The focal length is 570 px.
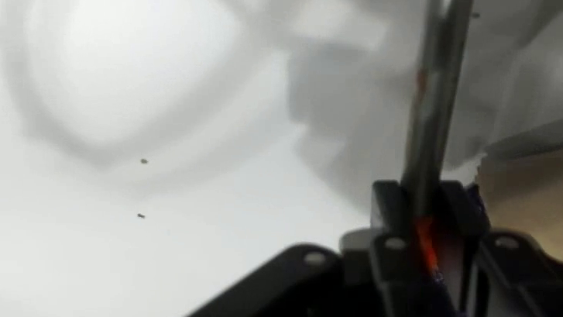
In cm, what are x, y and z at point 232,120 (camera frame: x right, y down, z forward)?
(-2.0, -1.6, 23.4)

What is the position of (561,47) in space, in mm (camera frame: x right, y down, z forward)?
(107, -42, 211)

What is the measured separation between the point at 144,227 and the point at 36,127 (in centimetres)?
6.4

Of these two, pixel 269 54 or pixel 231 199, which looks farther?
pixel 231 199

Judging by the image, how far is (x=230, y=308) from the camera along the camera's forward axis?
4.13 inches

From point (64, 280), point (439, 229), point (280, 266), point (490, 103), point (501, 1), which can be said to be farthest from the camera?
point (64, 280)

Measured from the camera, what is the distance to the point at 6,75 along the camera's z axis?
22.5 centimetres

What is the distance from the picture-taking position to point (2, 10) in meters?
0.211

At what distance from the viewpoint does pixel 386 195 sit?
0.156m

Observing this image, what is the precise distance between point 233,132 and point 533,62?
4.82 inches

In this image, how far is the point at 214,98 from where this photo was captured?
0.228 meters

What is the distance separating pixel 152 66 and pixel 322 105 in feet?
0.223

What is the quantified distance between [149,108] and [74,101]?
0.029 m

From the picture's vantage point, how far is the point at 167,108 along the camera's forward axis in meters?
0.232

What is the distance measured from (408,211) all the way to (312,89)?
9.1 centimetres

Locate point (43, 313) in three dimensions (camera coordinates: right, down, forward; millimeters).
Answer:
(-121, 79, 298)

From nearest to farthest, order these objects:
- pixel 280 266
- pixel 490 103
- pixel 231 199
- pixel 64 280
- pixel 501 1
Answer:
pixel 280 266 < pixel 501 1 < pixel 490 103 < pixel 231 199 < pixel 64 280

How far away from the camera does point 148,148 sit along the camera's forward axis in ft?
0.795

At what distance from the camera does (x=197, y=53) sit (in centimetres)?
21.7

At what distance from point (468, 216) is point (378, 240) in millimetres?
28

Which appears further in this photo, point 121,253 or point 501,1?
point 121,253

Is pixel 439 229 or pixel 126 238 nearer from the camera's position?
pixel 439 229

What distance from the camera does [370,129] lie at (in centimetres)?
23.4
